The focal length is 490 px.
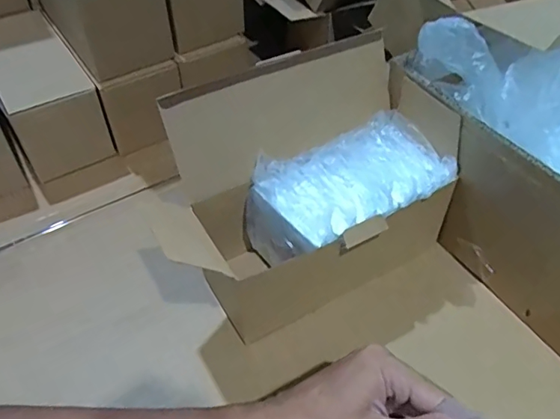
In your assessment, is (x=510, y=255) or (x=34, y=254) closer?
(x=510, y=255)

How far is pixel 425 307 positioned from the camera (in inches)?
17.54

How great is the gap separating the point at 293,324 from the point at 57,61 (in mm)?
437

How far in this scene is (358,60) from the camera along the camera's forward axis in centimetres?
44.1

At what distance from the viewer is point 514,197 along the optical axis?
39.2 cm

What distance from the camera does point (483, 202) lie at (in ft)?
1.385

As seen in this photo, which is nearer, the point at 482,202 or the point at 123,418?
the point at 123,418

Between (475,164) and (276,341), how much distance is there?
22.5 centimetres

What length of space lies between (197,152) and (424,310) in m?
0.245

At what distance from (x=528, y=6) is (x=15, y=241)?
565 mm

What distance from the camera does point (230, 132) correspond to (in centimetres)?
42.4

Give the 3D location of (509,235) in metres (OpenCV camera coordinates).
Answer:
(0.193, 0.022, 0.415)

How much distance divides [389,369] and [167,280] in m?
0.253

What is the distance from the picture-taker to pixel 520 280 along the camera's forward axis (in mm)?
423

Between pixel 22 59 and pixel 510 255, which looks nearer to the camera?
pixel 510 255

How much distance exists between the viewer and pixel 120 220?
527mm

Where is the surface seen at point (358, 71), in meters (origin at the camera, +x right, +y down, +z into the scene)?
(0.072, -0.125, 0.447)

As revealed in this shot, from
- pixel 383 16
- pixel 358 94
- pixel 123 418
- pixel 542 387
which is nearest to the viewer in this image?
pixel 123 418

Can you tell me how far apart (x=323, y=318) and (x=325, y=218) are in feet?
0.347

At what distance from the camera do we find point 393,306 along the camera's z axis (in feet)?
1.463

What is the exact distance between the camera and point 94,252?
0.501 meters

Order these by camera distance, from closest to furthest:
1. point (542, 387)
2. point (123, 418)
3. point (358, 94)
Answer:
point (123, 418), point (542, 387), point (358, 94)

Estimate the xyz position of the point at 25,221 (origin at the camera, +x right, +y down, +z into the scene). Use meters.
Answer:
(-0.269, 0.012, 0.521)
